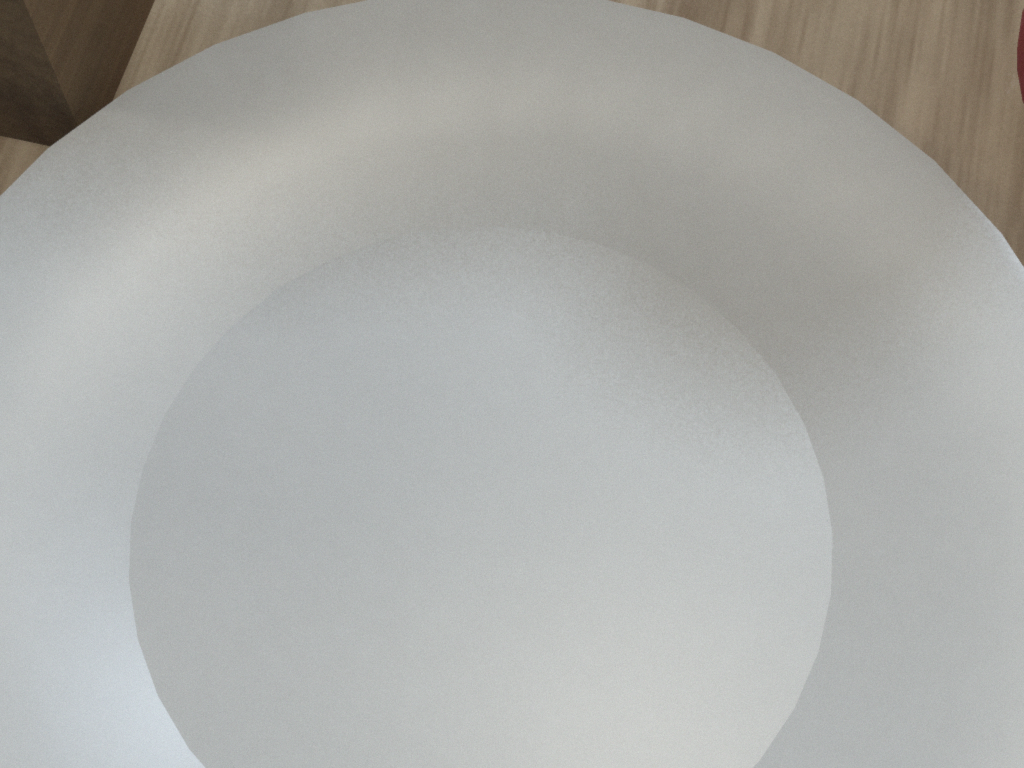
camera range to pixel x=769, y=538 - 30 cm.
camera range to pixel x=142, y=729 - 28 cm.
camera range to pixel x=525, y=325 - 31 cm.
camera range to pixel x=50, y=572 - 29 cm.
